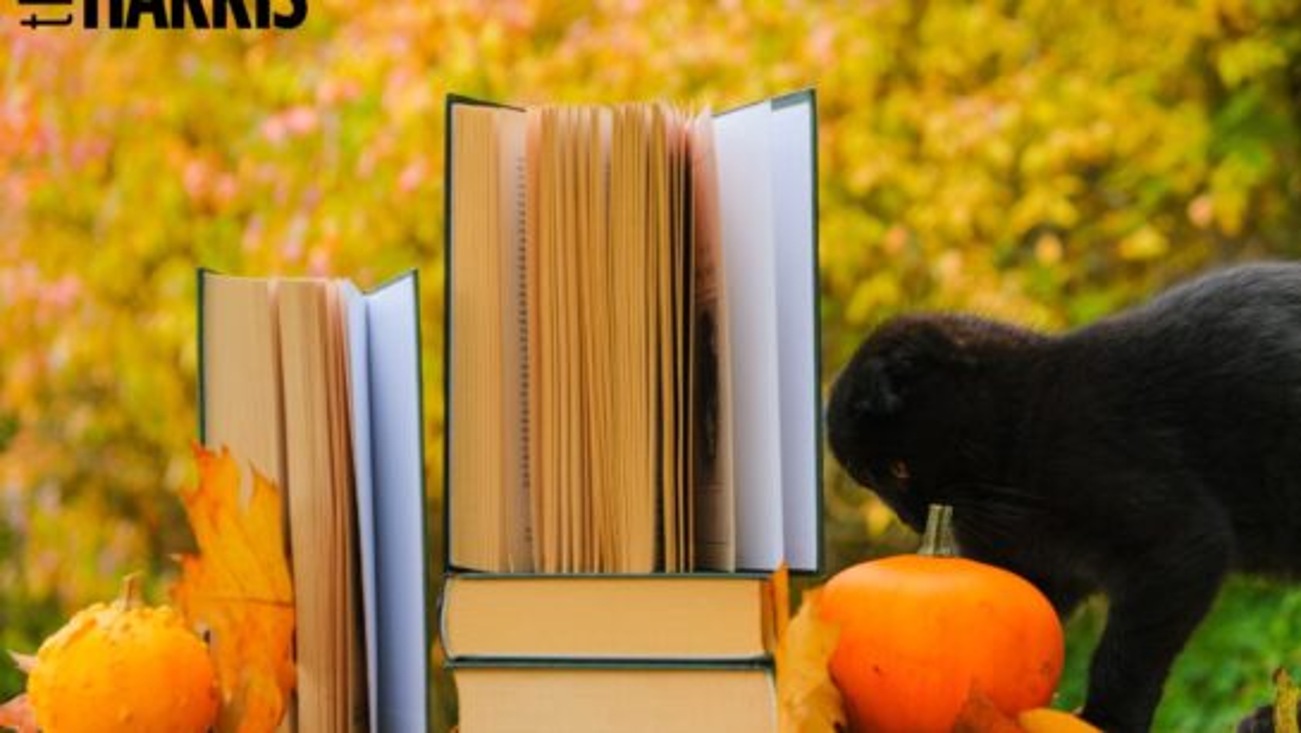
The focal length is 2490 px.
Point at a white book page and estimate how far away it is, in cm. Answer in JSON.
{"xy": [796, 328], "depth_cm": 110.7}
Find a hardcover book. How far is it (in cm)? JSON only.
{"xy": [631, 340], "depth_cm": 107.9}
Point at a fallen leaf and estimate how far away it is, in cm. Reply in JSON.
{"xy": [781, 598], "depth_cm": 104.8}
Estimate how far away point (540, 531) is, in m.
1.086
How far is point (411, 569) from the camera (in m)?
1.115
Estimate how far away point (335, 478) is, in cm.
114.6
